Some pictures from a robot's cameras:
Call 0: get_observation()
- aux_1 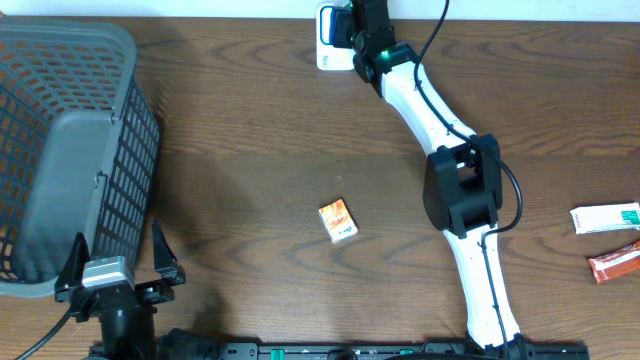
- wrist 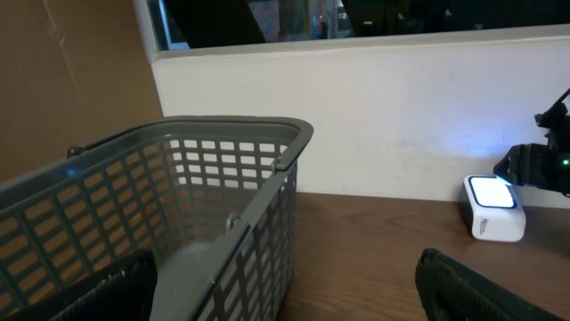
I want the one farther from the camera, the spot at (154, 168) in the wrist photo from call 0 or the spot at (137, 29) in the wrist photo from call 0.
The spot at (137, 29) in the wrist photo from call 0.
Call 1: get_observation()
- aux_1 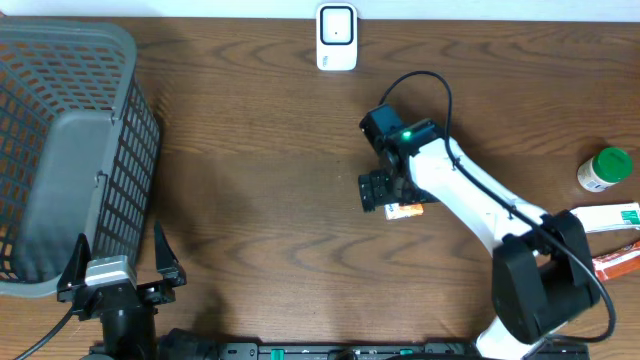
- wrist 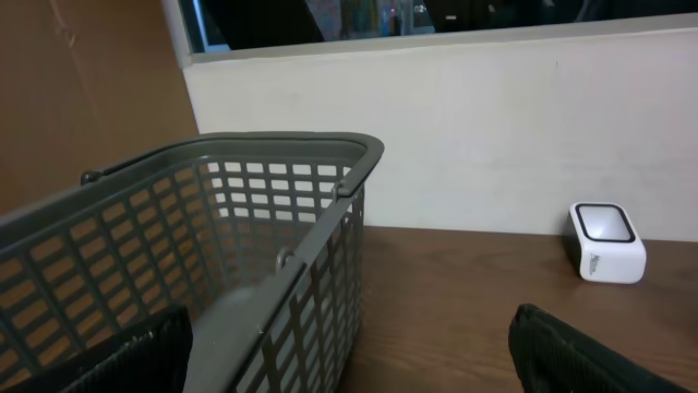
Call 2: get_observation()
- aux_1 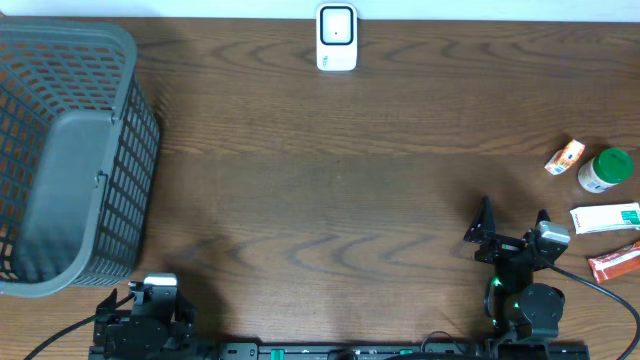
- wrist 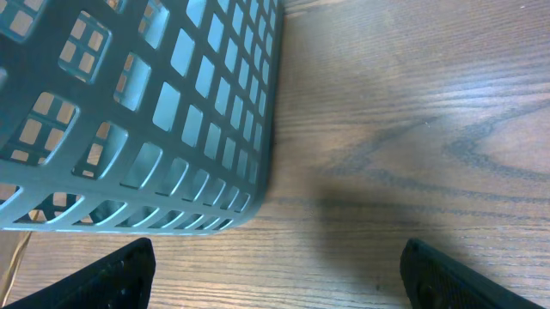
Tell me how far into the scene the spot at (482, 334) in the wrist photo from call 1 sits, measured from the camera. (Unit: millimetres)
~489 mm.
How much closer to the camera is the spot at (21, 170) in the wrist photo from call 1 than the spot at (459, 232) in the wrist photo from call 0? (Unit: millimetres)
145 mm.
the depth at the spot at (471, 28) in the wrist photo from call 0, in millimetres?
~592 mm.
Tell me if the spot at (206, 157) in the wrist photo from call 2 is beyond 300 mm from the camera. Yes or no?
No.
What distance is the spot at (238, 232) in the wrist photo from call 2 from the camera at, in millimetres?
~291 mm.
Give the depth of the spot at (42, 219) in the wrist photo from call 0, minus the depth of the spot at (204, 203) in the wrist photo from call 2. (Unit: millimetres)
122 mm.
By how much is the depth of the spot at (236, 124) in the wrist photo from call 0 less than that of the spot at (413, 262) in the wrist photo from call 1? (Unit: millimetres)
203 mm.
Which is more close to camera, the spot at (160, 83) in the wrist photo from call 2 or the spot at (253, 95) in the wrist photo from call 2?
The spot at (160, 83) in the wrist photo from call 2.
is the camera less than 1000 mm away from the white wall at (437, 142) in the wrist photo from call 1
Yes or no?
Yes.
